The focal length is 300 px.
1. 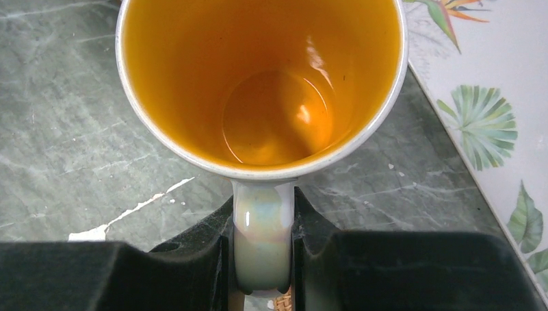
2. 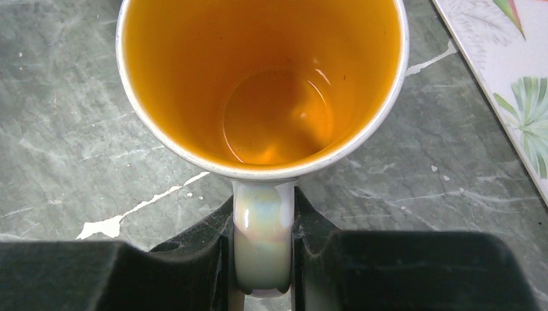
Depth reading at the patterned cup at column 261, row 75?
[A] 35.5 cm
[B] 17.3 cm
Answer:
B
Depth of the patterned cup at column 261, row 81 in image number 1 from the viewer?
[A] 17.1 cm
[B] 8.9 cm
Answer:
A
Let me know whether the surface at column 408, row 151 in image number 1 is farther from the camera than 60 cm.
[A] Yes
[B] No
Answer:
B
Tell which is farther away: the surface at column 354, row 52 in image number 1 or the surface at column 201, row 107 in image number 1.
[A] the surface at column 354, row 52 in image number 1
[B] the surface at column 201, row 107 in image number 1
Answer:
B
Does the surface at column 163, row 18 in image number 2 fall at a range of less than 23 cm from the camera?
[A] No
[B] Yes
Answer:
B
